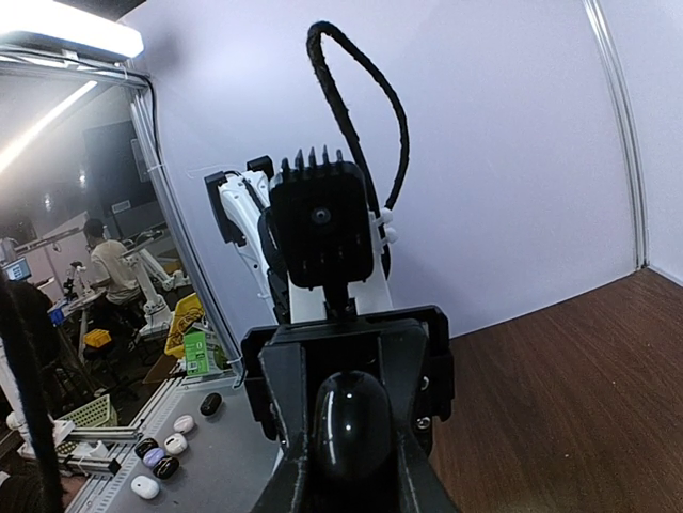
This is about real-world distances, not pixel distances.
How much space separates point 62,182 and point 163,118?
3180 mm

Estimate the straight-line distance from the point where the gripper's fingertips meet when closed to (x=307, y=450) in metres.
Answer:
0.02

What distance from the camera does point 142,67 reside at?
2.091ft

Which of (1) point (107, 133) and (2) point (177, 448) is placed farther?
(1) point (107, 133)

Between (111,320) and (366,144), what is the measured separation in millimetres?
3292

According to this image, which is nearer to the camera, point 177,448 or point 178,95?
point 177,448

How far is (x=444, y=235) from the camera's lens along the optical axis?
2.327 ft

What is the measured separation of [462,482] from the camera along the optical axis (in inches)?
14.85

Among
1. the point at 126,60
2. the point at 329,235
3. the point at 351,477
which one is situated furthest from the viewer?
the point at 126,60

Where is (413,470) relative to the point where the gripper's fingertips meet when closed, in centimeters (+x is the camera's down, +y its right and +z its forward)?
(-0.7, 1.3, -2.3)

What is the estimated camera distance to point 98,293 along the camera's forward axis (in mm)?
2789

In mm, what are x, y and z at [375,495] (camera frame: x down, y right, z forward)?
(57, 7, 73)

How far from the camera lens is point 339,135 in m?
0.66

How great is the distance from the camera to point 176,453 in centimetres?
56.8

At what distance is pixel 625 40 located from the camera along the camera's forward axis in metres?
0.50

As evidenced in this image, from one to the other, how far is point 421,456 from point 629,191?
2.869 ft

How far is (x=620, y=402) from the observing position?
1.229ft

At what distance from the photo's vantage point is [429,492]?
61 mm

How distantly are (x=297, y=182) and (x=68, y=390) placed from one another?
337.9cm

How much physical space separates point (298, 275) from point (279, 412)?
0.06 m

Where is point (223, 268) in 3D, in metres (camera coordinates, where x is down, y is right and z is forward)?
(0.031, -0.268, 0.760)

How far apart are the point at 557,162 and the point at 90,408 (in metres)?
1.49

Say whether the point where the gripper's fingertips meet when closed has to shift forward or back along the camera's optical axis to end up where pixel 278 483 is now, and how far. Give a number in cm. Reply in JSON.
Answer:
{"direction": "back", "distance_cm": 2.7}

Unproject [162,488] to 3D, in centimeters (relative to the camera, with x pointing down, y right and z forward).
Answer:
(41.1, -32.3, 48.7)

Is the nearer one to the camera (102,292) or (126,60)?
(126,60)

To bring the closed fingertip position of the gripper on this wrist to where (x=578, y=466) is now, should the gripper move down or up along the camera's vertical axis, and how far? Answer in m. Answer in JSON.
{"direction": "down", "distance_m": 0.201}

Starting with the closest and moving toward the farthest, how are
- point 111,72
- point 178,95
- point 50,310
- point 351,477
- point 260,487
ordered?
point 351,477 < point 260,487 < point 111,72 < point 178,95 < point 50,310
